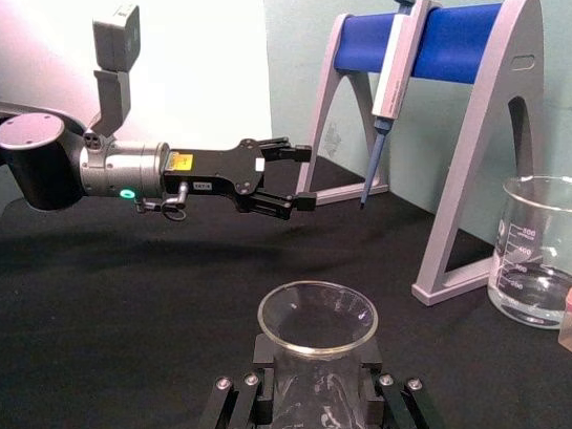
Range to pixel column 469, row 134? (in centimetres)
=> roughly 35.8 centimetres
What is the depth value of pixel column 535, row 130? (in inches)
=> roughly 14.8 inches
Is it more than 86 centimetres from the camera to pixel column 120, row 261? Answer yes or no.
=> no
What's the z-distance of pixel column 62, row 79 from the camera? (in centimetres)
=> roughly 95.5 centimetres
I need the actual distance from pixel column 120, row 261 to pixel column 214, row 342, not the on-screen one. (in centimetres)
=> roughly 20.5 centimetres
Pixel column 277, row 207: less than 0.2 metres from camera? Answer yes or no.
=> no
